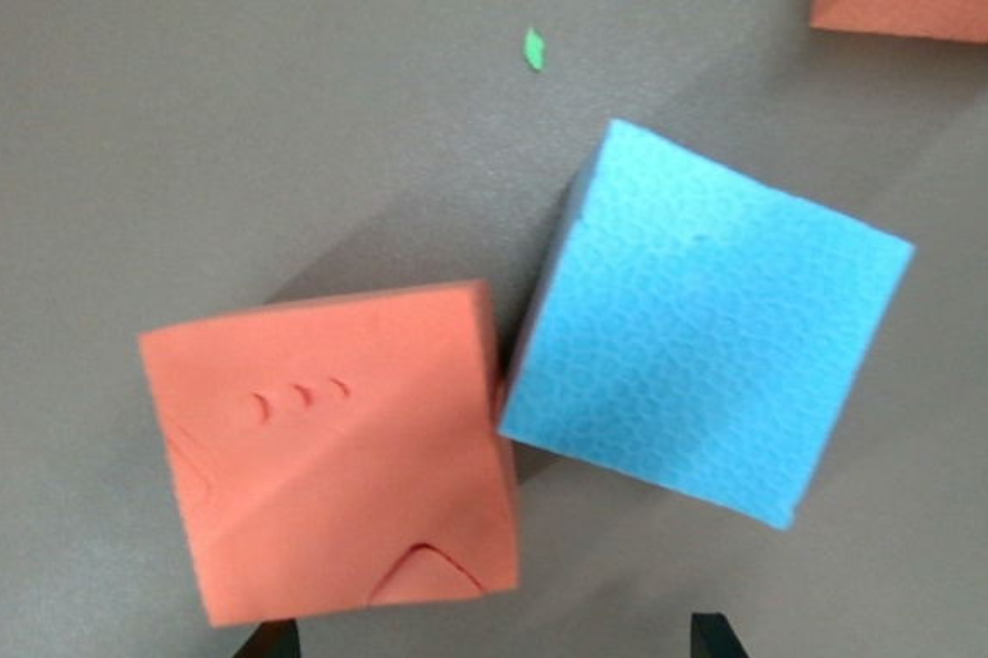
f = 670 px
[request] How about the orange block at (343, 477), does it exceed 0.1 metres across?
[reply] nope
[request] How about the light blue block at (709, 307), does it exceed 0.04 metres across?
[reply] yep
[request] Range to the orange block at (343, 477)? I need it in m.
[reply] Roughly 0.13 metres.
